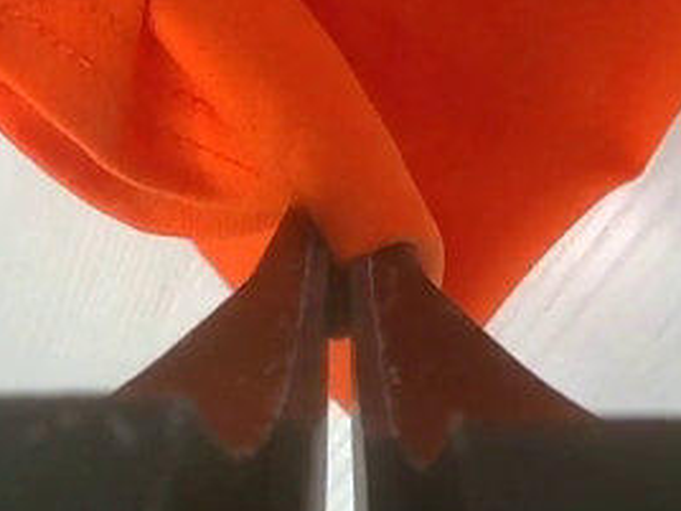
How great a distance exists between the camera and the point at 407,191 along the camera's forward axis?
0.436ft

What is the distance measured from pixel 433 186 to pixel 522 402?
0.168m

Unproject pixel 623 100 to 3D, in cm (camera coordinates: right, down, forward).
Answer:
(6.5, -3.6, 22.5)

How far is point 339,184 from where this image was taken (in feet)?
0.419

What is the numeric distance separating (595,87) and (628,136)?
0.046 ft

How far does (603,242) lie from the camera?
9.88 inches

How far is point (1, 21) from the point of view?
13.4 centimetres

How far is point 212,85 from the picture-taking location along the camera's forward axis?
0.132m

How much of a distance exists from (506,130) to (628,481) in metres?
0.208

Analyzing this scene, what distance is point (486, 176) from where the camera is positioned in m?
0.241

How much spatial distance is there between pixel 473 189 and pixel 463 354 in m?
0.155

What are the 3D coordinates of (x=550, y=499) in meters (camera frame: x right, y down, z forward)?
(0.007, 0.008, 0.033)

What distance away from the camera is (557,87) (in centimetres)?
22.8

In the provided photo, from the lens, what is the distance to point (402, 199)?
13.1 centimetres

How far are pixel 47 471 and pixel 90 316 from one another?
313mm

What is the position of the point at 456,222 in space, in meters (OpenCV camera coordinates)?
(0.029, -0.009, 0.246)

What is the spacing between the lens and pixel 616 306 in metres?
0.257
